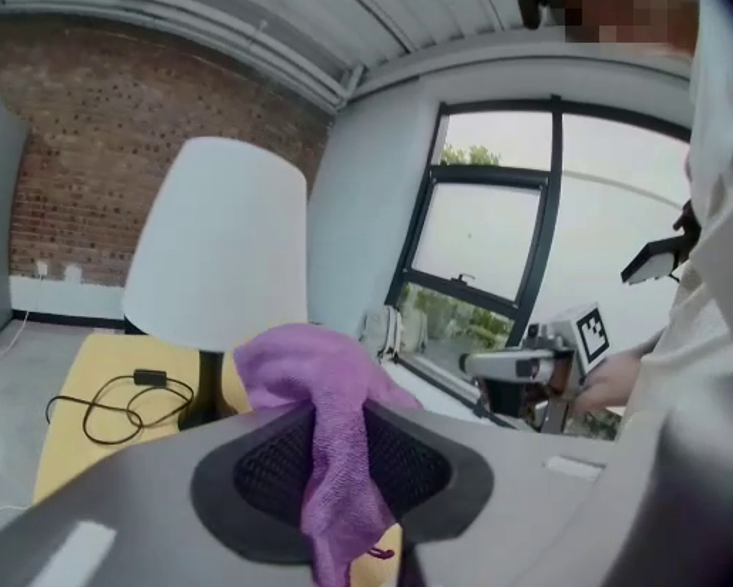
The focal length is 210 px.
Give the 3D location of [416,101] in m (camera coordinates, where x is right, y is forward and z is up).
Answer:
(0.446, 1.386, 1.517)

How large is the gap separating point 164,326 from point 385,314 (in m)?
1.395

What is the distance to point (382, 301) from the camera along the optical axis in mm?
1702

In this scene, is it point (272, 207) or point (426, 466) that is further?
point (272, 207)

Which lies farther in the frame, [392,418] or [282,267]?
[282,267]

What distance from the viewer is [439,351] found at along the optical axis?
1.550 meters

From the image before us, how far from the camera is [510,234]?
125.7cm

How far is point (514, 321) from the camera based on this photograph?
117.2cm

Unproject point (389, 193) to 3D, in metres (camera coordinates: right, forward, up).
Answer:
(0.179, 1.504, 0.735)

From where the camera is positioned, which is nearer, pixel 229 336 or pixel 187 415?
pixel 229 336

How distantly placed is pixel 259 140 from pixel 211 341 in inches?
85.26

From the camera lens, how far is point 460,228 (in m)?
1.464

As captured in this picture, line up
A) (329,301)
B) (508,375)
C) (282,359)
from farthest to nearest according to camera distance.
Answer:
1. (329,301)
2. (508,375)
3. (282,359)

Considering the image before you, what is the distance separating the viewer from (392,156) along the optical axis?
4.952ft

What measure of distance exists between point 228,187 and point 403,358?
1647 millimetres

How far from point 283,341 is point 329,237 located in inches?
73.09

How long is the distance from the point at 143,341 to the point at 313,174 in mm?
2218

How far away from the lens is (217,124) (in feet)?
4.034

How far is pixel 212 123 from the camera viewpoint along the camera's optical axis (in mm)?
1200

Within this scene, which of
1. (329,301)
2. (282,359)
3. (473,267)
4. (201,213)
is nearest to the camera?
(282,359)

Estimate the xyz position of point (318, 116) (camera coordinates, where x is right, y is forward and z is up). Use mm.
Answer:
(-450, 1851, 1882)

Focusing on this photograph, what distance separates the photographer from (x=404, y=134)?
1.442 metres

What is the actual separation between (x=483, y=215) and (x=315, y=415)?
1630mm
